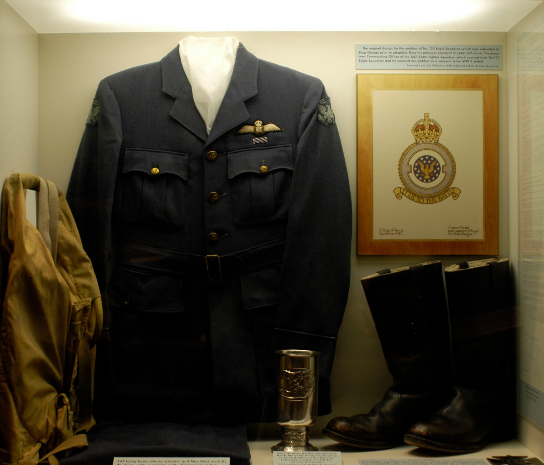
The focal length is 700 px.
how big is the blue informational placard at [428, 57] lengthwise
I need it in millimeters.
Best guess, 281 millimeters.
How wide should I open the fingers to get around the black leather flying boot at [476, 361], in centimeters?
The black leather flying boot at [476, 361]: about 11.4 centimeters.
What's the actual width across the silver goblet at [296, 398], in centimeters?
6.7 centimeters or so.
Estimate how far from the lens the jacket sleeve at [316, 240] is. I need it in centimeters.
The depth is 130.8 centimeters.
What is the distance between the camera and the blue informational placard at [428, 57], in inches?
52.5 inches or so.
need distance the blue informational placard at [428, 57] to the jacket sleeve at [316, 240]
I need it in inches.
Estimated: 16.2 inches.
